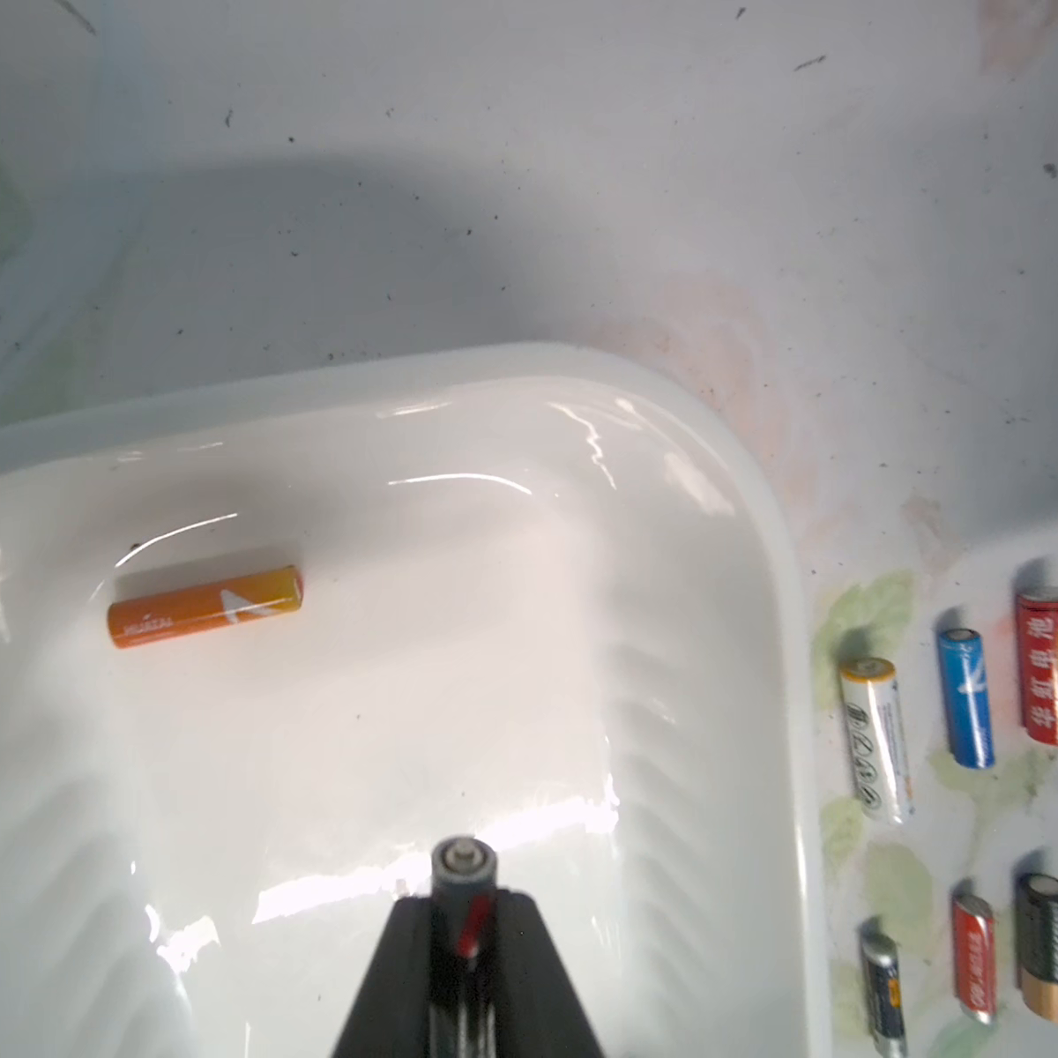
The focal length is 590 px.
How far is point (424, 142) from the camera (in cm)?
13.7
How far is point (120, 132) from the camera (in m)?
0.13
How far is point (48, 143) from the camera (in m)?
0.12
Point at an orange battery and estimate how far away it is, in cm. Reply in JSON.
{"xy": [254, 597], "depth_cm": 14.0}
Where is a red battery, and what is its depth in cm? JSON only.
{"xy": [1047, 622], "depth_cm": 18.0}
